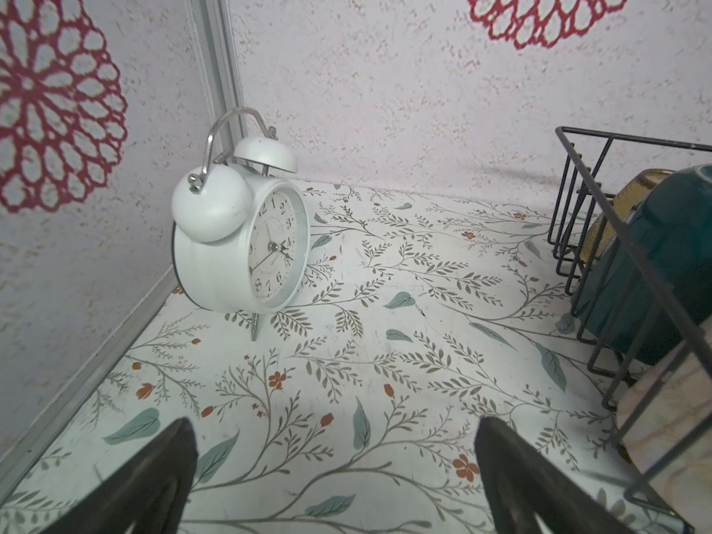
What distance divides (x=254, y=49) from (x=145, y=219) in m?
0.24

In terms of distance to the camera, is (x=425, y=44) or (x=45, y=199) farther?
(x=425, y=44)

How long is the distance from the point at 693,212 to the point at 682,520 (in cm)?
15.9

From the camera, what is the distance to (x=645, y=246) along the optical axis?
0.20m

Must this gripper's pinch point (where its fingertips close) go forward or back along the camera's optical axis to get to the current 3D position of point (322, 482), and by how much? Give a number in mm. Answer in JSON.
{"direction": "forward", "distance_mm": 82}

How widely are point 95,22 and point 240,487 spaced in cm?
35.5

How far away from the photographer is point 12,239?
204 mm

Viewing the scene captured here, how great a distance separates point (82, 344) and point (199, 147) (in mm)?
246

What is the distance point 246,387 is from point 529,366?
21.6cm

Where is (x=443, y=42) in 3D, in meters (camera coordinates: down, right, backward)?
(-0.244, 0.100, -0.348)

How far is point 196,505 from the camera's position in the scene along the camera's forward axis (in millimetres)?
167

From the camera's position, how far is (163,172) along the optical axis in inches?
12.88

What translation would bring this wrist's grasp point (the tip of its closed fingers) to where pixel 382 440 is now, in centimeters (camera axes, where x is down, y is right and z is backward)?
(5.6, 2.0, -10.0)

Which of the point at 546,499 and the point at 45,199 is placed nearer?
the point at 546,499

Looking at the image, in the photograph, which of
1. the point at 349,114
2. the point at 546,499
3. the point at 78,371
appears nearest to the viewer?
the point at 546,499

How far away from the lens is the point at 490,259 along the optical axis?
12.88 inches

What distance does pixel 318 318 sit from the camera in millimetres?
263

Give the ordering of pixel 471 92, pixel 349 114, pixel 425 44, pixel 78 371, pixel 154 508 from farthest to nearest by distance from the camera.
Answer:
pixel 349 114
pixel 471 92
pixel 425 44
pixel 78 371
pixel 154 508

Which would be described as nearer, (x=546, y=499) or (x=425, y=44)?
(x=546, y=499)

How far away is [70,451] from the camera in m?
0.18

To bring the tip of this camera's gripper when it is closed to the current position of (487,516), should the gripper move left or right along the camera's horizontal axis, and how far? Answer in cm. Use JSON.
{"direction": "right", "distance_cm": 7.6}

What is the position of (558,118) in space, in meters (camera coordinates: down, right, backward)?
(-0.173, 0.250, -0.379)

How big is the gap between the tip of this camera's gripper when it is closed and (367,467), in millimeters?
110

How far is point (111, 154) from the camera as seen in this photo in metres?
0.27

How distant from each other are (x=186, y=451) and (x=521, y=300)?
28.6 centimetres

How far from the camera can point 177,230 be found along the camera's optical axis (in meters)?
0.19

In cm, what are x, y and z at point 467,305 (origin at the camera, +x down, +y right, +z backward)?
(3.3, 10.1, -27.9)
